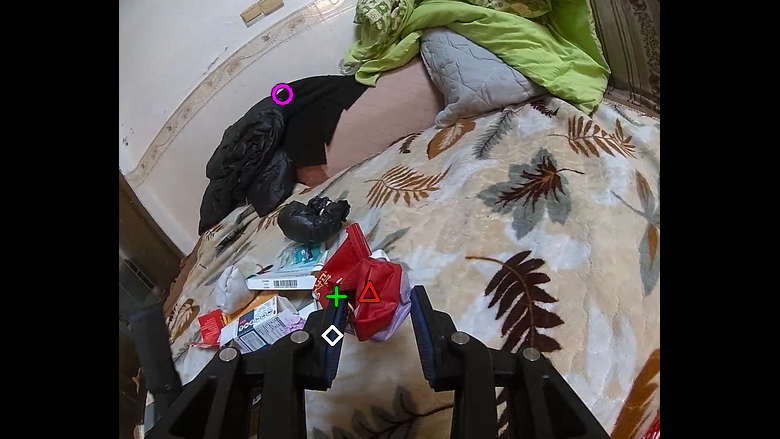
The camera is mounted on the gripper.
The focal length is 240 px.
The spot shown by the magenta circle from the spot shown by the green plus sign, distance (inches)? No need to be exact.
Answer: roughly 34 inches
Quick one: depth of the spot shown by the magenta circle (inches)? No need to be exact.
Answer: roughly 28 inches
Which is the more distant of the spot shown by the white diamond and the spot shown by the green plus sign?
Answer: the spot shown by the green plus sign
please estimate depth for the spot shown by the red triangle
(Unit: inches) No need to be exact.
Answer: roughly 4 inches
